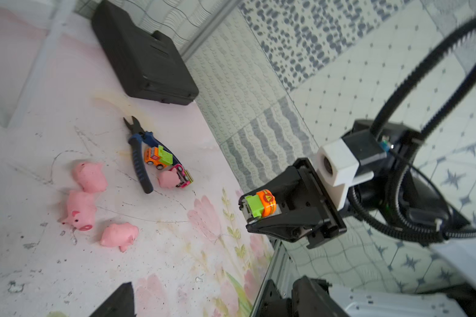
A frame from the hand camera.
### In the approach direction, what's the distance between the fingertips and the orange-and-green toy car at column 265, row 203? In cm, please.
13.3 cm

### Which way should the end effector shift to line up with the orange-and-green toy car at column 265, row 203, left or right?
right

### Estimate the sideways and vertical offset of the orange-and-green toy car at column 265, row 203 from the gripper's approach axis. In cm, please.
5.4 cm to the right, 4.0 cm down

